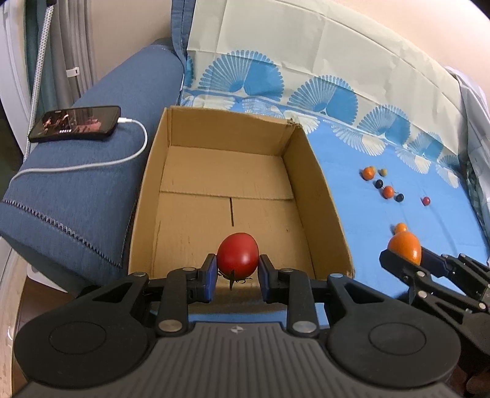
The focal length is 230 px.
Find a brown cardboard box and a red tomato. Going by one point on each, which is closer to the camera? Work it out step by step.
Brown cardboard box: at (235, 196), depth ≈ 44.1 cm
Red tomato: at (238, 256), depth ≈ 14.0 cm
Compare the depths: 14.0 < 44.1
Closer to the camera: red tomato
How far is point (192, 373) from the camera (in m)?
0.041
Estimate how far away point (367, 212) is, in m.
0.522
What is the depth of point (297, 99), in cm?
69.4
